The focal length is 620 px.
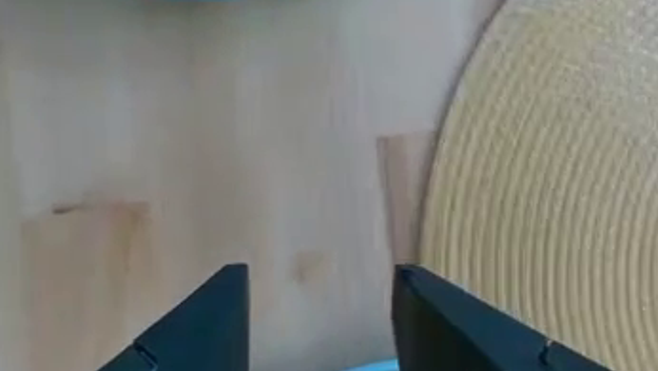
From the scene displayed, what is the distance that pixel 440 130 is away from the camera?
244 millimetres

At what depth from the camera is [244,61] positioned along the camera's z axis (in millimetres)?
227

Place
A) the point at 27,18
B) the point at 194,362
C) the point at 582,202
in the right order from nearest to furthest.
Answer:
1. the point at 194,362
2. the point at 27,18
3. the point at 582,202

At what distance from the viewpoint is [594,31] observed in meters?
0.258

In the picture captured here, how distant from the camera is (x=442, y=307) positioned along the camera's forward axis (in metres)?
0.089

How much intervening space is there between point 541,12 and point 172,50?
0.472 feet

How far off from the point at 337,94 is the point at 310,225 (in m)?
0.050

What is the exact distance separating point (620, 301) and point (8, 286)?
23.5 cm

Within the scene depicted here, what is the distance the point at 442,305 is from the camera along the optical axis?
90 mm

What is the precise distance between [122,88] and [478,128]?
0.442 feet

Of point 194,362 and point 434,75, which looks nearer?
point 194,362

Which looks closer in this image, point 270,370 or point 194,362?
point 194,362

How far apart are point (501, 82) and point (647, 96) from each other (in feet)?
0.211

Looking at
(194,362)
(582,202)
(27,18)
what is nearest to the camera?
(194,362)

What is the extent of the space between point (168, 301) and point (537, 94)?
0.163 m

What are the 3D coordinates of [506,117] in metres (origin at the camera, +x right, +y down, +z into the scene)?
(0.069, -0.027, 0.249)

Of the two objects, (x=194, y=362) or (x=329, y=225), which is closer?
(x=194, y=362)

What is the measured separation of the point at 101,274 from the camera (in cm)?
21.4

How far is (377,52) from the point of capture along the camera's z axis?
238 millimetres

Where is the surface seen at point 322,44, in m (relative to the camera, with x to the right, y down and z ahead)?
(-0.003, -0.052, 0.233)

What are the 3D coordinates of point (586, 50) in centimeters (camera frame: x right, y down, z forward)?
(10.2, -5.4, 25.7)

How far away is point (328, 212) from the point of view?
233 mm

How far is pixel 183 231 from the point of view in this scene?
0.221m
